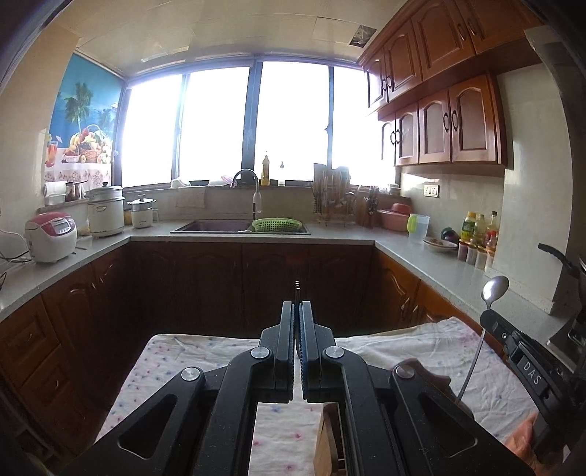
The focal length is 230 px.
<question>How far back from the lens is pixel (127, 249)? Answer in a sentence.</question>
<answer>The distance between the camera and pixel (127, 249) comes out to 3.6ft.</answer>
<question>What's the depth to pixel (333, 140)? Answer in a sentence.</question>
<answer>From the viewpoint of this photo, pixel (333, 140) is 5.9ft away.</answer>
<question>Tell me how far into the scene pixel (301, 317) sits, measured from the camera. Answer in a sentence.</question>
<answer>The depth of pixel (301, 317) is 0.3ft.</answer>
